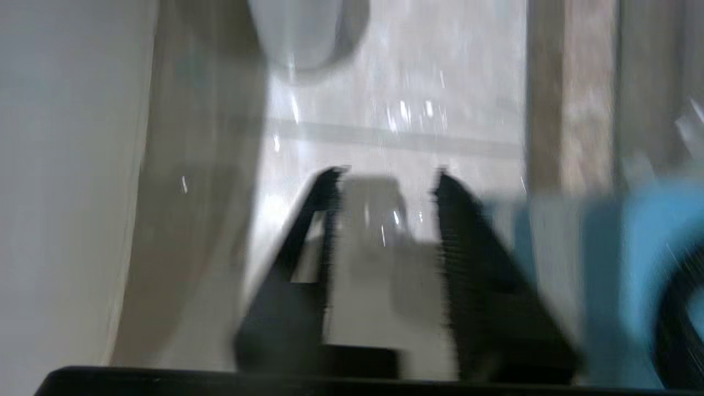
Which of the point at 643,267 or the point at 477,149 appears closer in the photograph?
the point at 643,267

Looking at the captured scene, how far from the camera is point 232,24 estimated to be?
0.250 metres

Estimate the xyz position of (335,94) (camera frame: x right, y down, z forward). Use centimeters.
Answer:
(-1.5, -7.6, 26.0)

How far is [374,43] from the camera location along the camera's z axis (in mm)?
264

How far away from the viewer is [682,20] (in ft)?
0.784

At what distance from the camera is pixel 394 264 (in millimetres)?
262

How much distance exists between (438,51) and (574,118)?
0.110 metres

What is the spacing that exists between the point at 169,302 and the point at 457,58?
0.916 feet

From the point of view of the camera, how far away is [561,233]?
163mm

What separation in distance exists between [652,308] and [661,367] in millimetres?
19

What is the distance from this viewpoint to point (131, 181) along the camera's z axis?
0.237m

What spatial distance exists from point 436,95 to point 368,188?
0.089 m

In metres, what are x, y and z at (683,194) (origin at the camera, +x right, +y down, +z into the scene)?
(0.106, -0.001, 0.114)

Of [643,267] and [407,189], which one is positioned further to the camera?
[407,189]

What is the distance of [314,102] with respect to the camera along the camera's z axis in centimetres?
25.8

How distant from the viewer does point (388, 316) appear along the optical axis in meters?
0.260

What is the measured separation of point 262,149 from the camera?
0.254 m

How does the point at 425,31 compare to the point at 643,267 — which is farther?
the point at 425,31

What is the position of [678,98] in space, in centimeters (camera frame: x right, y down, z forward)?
(21.1, -6.6, 23.0)

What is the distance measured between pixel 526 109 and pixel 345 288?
19.8 cm

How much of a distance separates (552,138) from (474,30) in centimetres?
10.3
